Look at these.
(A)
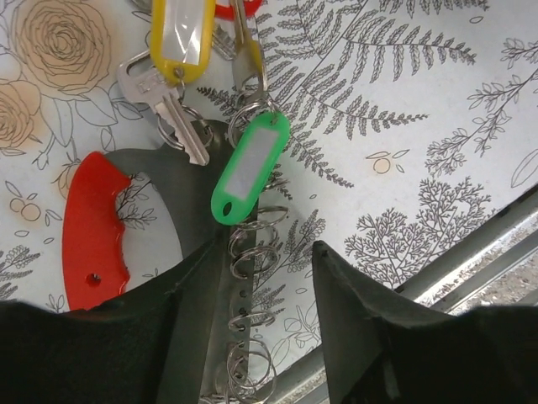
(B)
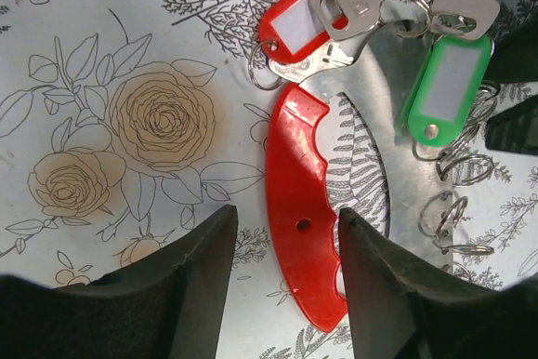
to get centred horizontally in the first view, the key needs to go right.
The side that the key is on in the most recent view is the right.
